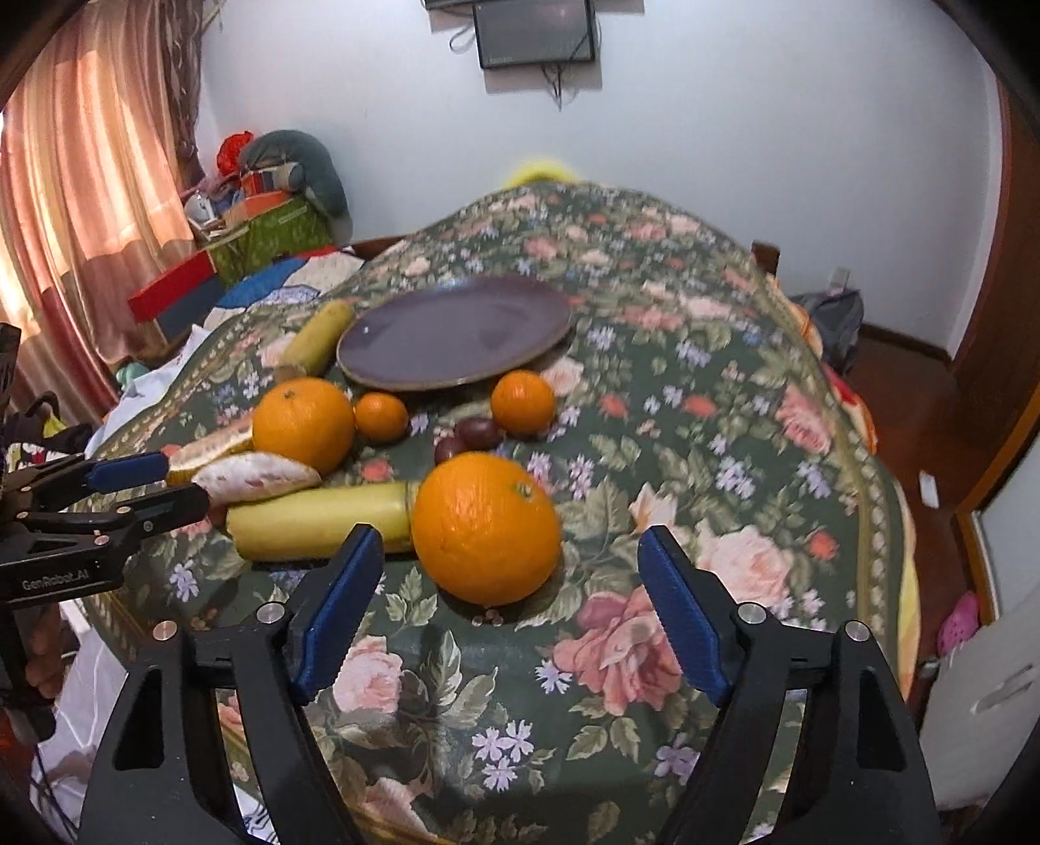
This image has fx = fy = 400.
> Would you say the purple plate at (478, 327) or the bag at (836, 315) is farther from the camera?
the bag
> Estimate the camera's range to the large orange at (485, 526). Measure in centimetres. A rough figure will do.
14 centimetres
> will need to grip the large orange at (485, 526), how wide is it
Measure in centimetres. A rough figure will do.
6 centimetres
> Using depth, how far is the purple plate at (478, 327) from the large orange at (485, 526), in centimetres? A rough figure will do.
23 centimetres
